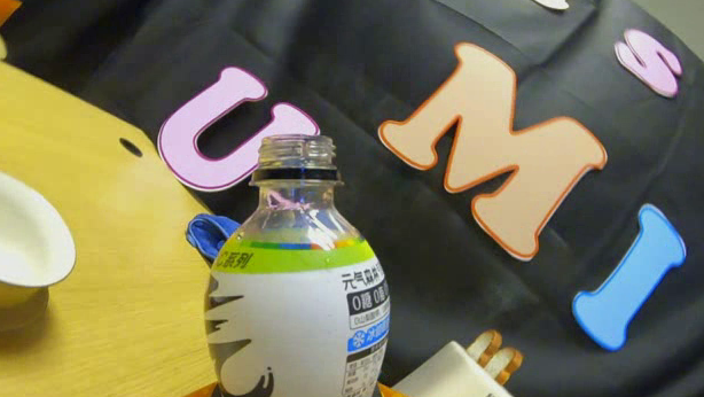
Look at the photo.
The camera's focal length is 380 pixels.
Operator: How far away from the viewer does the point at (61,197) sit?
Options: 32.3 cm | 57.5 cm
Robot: 32.3 cm
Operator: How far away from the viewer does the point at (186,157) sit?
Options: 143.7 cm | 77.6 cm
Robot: 77.6 cm
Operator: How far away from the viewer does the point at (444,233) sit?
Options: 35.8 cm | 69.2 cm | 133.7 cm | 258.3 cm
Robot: 69.2 cm
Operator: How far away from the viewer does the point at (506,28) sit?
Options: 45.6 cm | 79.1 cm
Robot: 79.1 cm
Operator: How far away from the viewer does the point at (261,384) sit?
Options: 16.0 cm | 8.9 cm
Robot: 8.9 cm
